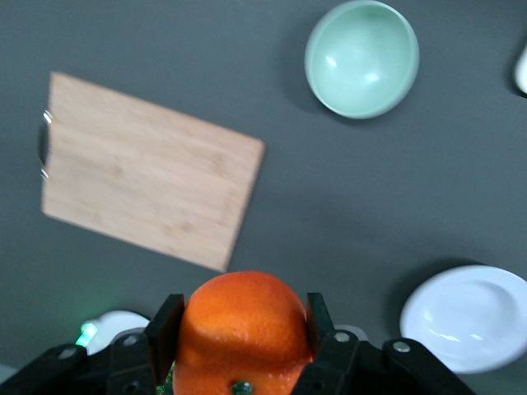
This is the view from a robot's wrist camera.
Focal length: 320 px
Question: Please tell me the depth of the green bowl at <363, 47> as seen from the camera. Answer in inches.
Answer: It's about 16.9 in away.

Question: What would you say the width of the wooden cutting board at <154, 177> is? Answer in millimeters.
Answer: 333 mm, roughly.

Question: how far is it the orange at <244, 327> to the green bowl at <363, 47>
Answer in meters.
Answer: My estimate is 0.423 m.

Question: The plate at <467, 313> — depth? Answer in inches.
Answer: Close to 21.9 in.

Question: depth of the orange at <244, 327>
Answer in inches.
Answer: Around 5.0 in.

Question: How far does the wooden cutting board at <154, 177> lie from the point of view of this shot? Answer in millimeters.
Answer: Roughly 514 mm.

